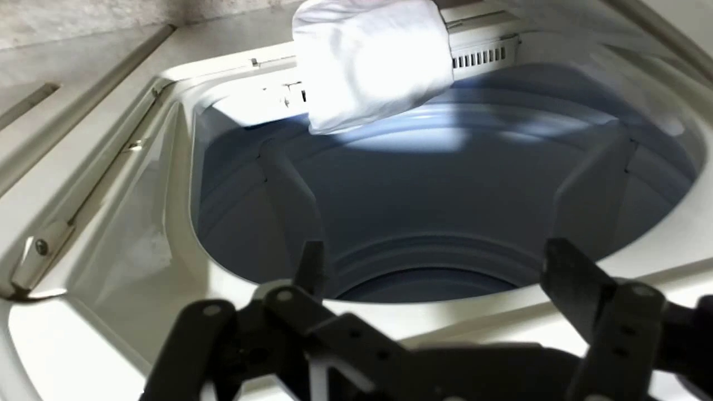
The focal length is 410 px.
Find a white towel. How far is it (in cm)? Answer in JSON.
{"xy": [373, 67], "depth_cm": 52.7}
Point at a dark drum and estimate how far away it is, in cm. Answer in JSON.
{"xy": [434, 184], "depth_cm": 85.5}
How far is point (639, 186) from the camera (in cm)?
58.3
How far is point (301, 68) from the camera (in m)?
0.517
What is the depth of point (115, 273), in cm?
26.0
